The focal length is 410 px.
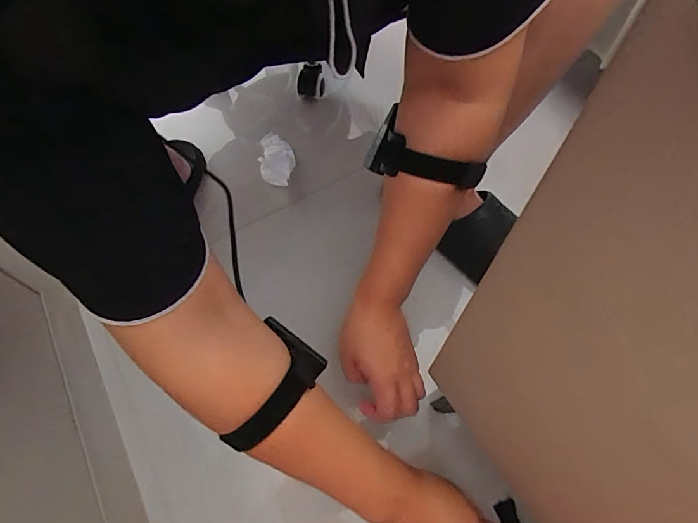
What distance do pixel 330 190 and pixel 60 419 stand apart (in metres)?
0.457

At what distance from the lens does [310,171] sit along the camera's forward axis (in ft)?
2.235

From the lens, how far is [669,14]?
3.58 inches

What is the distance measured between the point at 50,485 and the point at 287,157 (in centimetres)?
51.4

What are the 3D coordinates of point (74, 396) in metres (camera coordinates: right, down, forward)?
(-0.292, 0.144, 0.435)

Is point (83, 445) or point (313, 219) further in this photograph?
point (313, 219)

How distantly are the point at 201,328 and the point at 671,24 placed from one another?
0.851 feet

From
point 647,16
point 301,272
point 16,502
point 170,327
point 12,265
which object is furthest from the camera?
point 301,272

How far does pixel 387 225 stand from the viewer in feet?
1.246

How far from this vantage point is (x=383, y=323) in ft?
1.311

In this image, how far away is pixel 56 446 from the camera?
362mm

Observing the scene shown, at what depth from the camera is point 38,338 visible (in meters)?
0.428

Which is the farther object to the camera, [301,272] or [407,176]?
[301,272]

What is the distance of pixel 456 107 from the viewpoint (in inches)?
12.05

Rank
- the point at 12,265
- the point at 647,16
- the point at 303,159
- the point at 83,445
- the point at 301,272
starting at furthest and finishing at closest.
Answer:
the point at 303,159 > the point at 301,272 > the point at 12,265 > the point at 83,445 > the point at 647,16

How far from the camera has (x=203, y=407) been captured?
268 mm

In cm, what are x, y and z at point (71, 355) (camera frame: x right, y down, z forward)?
(-32.1, 10.9, 47.3)

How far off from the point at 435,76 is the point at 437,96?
1.6 cm

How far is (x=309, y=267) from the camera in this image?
622mm

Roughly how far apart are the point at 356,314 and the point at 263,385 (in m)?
0.144

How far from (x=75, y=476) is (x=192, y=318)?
23.6cm

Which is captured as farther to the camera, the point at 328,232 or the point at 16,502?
the point at 328,232

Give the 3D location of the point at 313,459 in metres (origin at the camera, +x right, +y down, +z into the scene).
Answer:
(-0.026, 0.145, 0.300)
